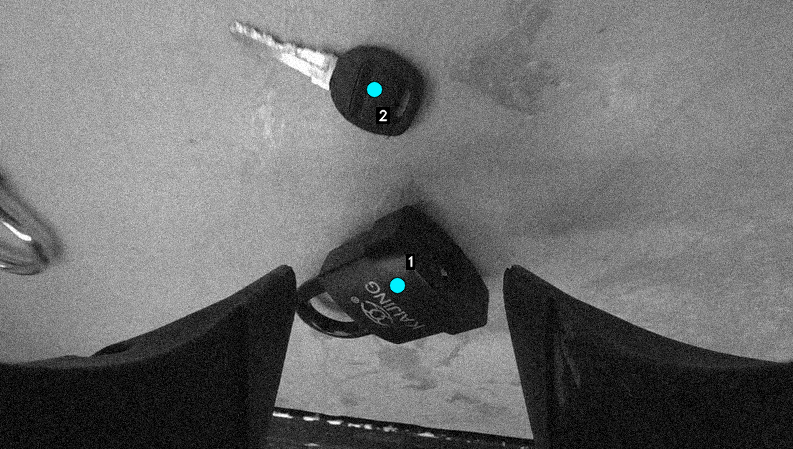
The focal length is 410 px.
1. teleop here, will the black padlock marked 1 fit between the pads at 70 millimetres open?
yes
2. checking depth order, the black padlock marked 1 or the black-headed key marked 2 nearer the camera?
the black-headed key
